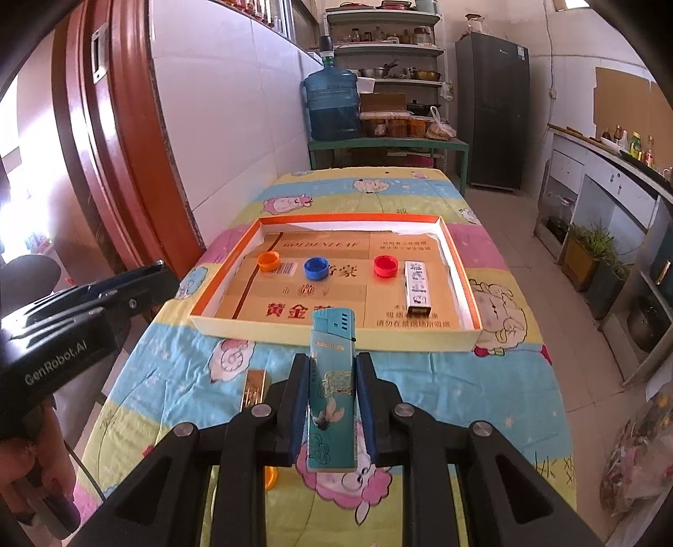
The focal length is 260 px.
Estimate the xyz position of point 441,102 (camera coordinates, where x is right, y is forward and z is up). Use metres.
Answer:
(0.948, 1.660, 1.687)

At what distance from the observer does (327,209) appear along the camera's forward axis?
0.48m

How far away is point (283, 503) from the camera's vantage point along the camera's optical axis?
0.468 feet

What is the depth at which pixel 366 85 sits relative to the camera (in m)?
1.18

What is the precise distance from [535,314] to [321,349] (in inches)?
45.52

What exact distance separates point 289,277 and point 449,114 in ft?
7.81

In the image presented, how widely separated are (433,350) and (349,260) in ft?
0.54

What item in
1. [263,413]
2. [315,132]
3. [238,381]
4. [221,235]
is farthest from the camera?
[315,132]

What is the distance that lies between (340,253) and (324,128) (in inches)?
42.92

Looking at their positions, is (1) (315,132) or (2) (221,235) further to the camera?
(1) (315,132)

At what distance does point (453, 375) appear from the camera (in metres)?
0.21

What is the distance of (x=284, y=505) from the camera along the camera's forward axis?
0.14m

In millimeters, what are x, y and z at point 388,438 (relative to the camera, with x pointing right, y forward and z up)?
(16, 67, -43)

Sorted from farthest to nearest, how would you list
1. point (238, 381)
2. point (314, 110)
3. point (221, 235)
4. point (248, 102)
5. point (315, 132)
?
point (315, 132) > point (314, 110) > point (248, 102) > point (221, 235) > point (238, 381)

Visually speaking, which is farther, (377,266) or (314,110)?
(314,110)

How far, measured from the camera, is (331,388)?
0.365 feet

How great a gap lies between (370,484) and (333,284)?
221mm

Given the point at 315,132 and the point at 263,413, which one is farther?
the point at 315,132

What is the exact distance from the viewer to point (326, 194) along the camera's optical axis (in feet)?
1.81

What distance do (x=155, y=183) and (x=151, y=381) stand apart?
282 millimetres

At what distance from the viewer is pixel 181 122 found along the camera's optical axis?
1.020 ft

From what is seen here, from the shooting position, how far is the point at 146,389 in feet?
0.72

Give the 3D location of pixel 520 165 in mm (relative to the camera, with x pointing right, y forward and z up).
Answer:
(1696, 1668, 1172)
